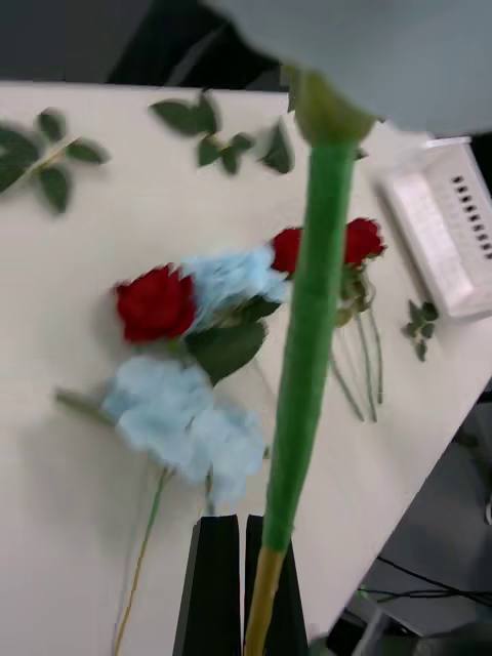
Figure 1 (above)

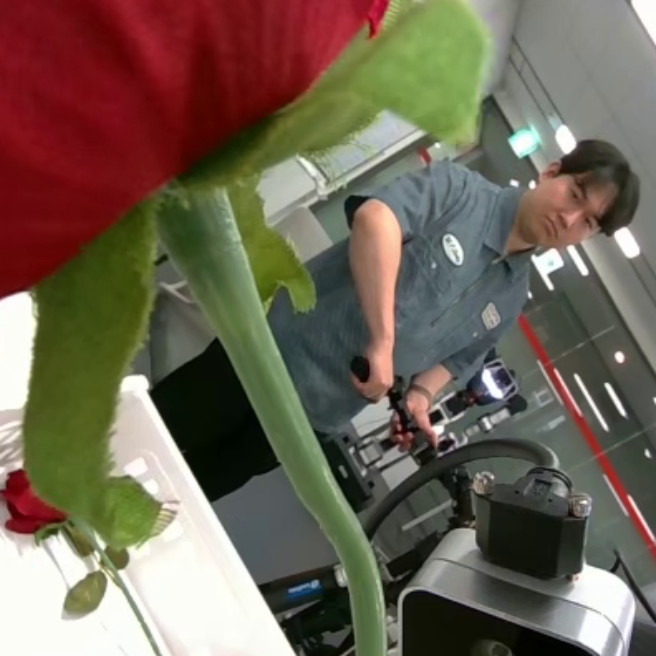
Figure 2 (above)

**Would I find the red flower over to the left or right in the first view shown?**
right

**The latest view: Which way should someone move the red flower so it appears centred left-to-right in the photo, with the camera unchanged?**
right

